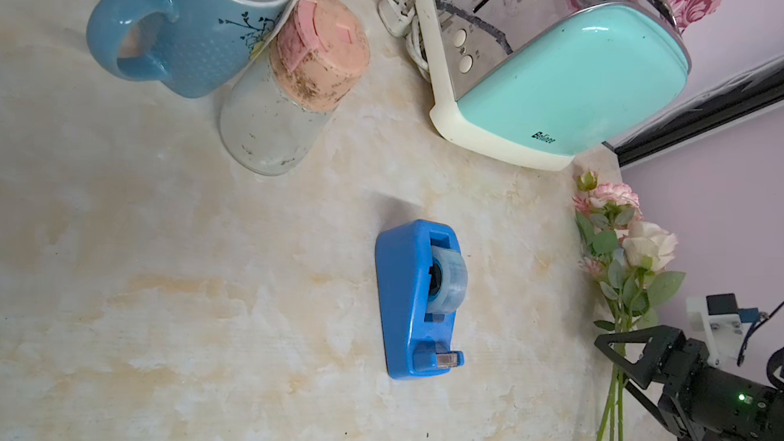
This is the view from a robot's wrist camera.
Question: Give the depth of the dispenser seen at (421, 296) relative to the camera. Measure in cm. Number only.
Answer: 31

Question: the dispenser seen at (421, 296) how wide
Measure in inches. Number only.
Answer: 3

